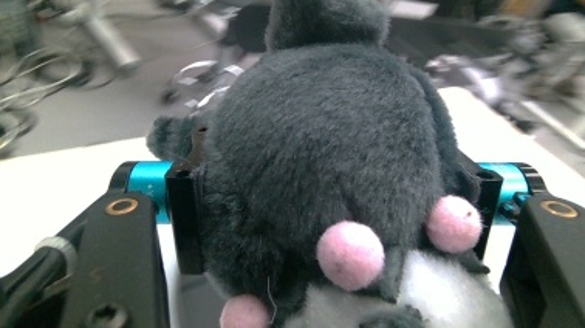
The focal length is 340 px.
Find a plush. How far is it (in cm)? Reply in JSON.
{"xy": [339, 215], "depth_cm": 6.9}
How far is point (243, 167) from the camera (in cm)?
7.7
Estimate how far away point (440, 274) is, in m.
0.070
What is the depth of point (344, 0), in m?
0.087
